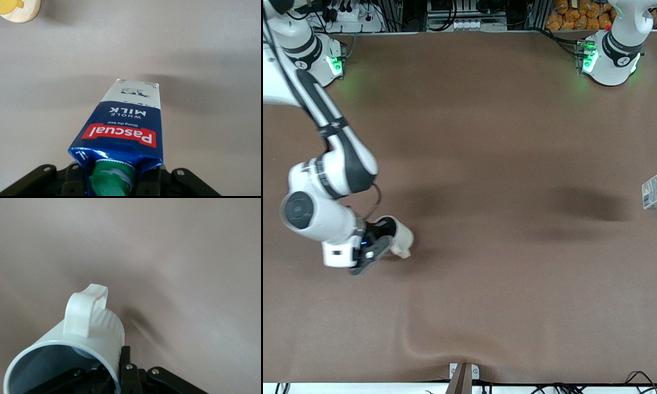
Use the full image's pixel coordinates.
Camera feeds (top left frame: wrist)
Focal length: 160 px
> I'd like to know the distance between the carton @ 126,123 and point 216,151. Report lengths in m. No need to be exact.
~0.48 metres
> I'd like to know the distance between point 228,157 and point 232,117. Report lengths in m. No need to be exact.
~0.14 metres
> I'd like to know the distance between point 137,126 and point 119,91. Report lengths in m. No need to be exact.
~0.07 metres
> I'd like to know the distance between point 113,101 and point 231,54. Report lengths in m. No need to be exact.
~0.38 metres
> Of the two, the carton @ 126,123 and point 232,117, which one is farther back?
I'd go with point 232,117.
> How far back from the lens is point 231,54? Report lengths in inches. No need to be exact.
The camera is 16 inches from point 231,54.
